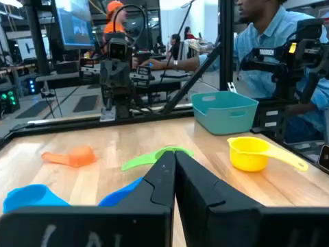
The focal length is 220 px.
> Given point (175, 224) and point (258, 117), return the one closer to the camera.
point (175, 224)
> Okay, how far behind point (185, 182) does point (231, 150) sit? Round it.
~37cm
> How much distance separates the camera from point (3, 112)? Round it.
~421cm
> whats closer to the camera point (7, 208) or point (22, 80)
point (7, 208)
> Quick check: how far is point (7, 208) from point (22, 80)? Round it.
~587cm
